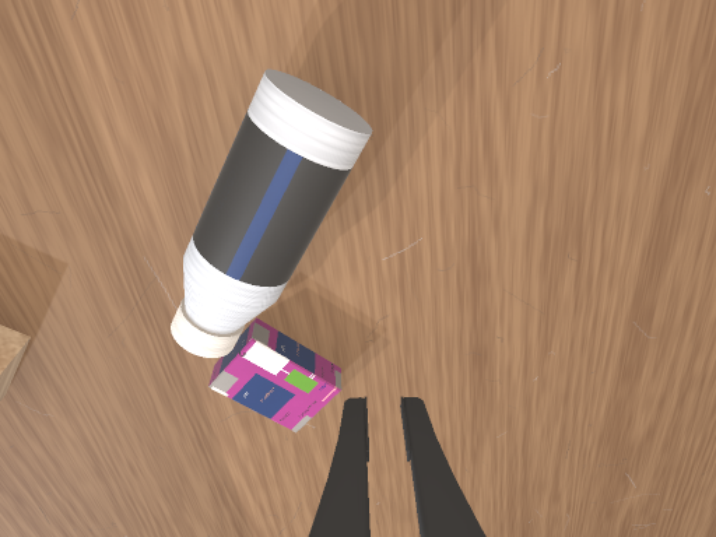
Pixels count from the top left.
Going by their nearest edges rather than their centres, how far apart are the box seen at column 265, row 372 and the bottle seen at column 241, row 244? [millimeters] 6
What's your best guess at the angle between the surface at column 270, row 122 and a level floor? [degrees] 38
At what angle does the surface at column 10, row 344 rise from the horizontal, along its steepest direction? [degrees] 90
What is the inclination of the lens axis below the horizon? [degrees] 60
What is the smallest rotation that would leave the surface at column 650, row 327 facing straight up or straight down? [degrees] 0
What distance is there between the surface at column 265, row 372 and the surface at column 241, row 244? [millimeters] 89
